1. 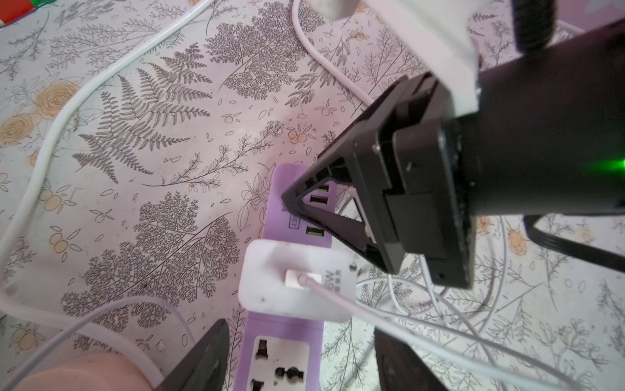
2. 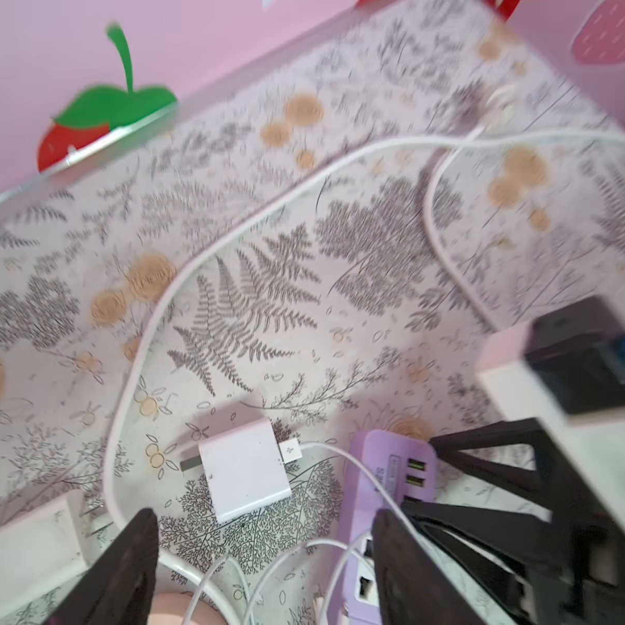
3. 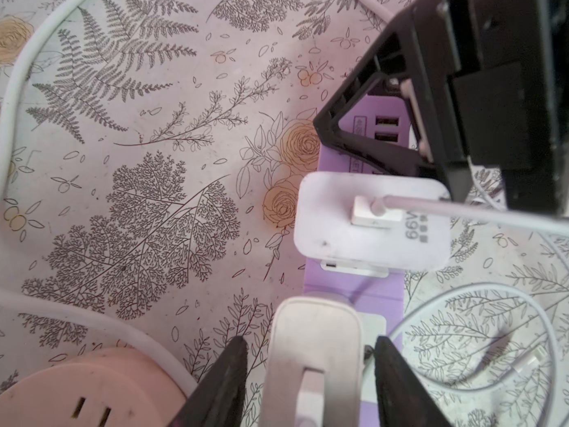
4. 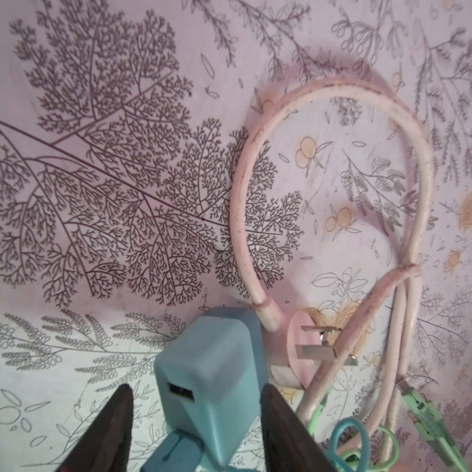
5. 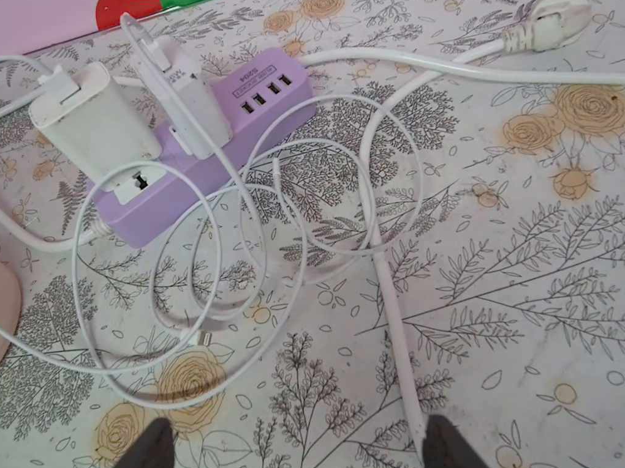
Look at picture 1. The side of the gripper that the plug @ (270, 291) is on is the left.
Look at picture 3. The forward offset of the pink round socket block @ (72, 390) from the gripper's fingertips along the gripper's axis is 1.1 cm.
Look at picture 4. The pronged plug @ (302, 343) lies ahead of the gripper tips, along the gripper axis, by 5.2 cm.
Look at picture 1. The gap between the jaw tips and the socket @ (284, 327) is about 4.7 cm.
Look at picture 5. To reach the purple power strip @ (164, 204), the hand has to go left.
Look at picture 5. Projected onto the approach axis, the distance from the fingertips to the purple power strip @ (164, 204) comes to 17.5 cm.
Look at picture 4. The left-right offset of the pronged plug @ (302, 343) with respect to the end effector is 6.1 cm to the right.
